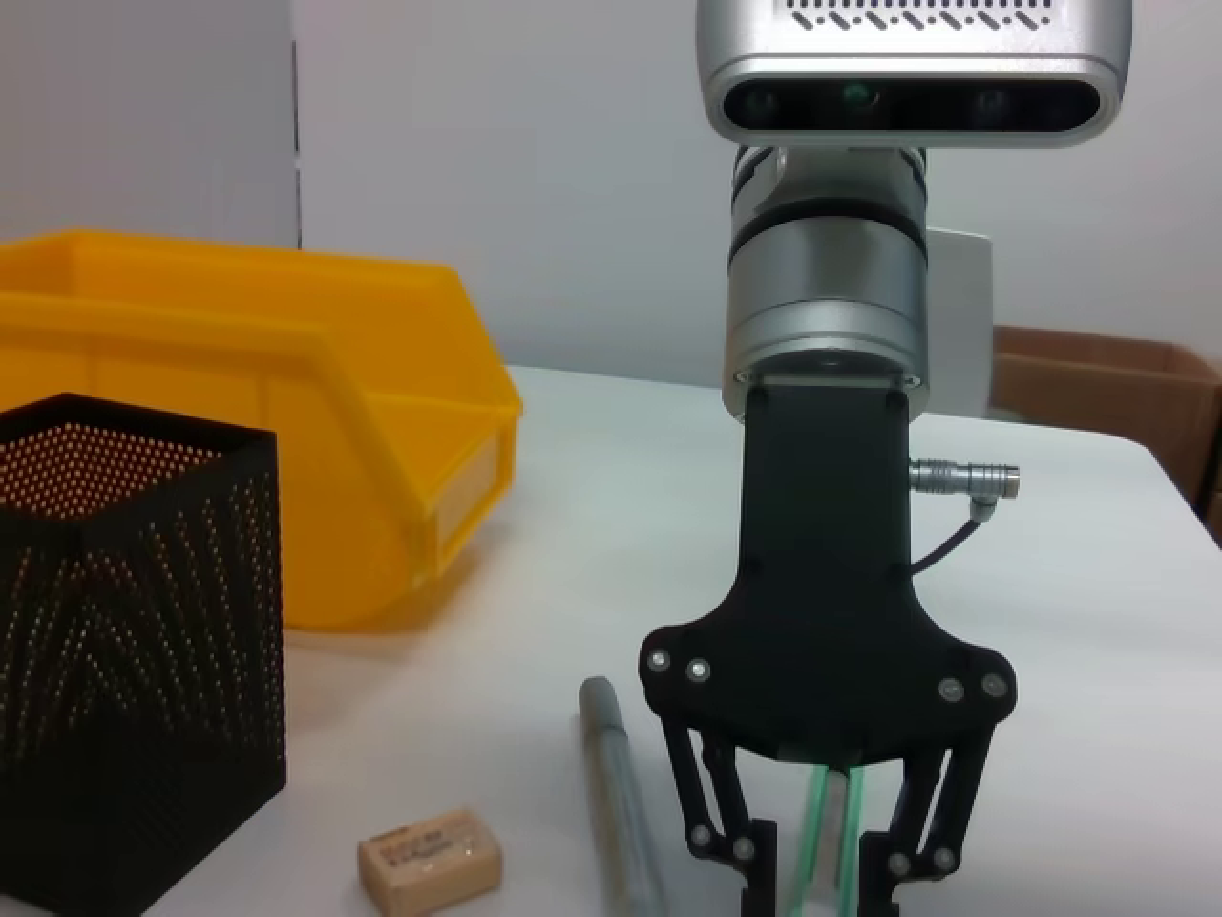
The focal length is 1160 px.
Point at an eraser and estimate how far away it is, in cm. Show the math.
Position in the image: (430, 858)
Edge pixels: (365, 888), (497, 842)
Size in pixels = sqrt((497 - 365)^2 + (888 - 842)^2) = 140 px
Real size ≈ 3.5 cm
Distance from the camera = focal length * real size / size in pixels = 1160 * 3.5 / 140 = 29.0 cm
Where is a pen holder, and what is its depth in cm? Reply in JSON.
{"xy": [125, 648], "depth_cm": 27.2}
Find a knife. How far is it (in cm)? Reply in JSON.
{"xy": [835, 847], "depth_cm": 32.8}
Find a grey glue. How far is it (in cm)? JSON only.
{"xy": [621, 791], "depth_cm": 33.5}
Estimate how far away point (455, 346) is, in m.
0.52
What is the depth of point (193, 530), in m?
0.28
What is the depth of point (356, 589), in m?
0.42
